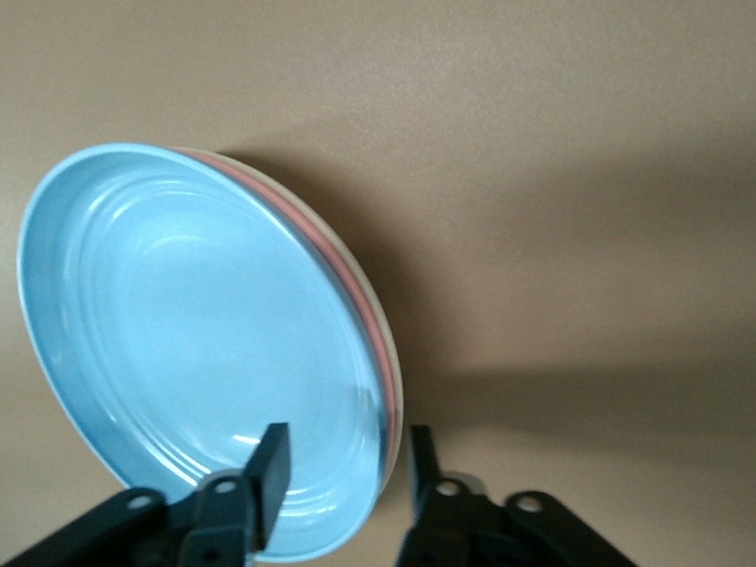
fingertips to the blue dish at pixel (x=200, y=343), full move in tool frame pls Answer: 7.4 cm left; 2.6 cm up; 5.5 cm forward
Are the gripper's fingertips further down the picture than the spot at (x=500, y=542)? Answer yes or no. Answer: No
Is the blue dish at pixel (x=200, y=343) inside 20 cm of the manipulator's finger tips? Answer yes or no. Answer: Yes
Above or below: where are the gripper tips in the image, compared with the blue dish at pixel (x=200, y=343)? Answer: Below
